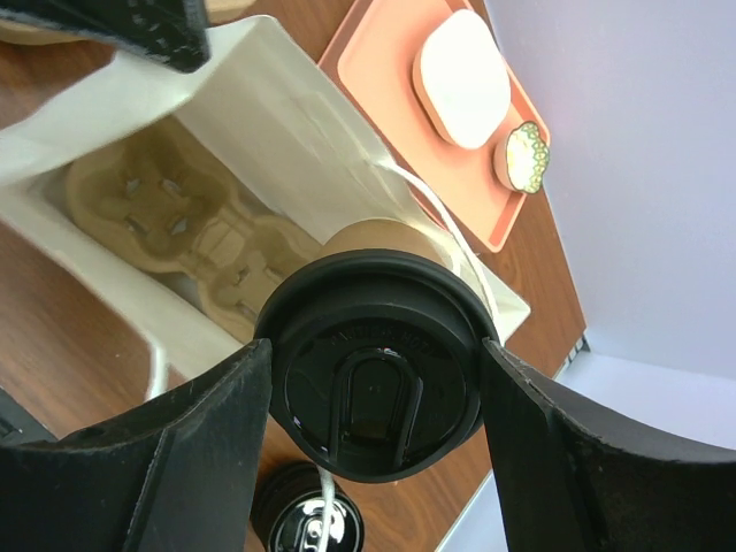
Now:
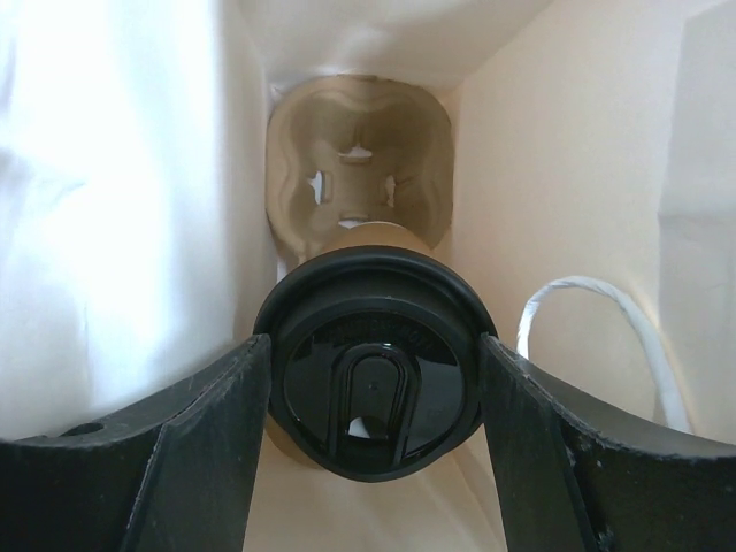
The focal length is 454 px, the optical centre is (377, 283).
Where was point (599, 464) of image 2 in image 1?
on the gripper
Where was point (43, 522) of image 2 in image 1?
on the gripper
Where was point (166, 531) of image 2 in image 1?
on the gripper
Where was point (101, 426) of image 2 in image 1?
on the gripper
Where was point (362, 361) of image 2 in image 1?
moved
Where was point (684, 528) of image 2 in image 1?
on the gripper
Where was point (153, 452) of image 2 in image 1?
on the gripper
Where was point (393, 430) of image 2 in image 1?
moved
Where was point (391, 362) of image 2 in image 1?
moved
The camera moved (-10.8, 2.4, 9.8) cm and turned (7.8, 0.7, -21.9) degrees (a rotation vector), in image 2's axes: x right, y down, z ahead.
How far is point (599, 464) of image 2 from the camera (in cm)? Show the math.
Same point in image 1: it moves with the camera, so can't triangulate
Depth: about 6.3 cm
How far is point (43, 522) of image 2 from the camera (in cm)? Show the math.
Same point in image 1: it moves with the camera, so can't triangulate
Depth: about 4.8 cm
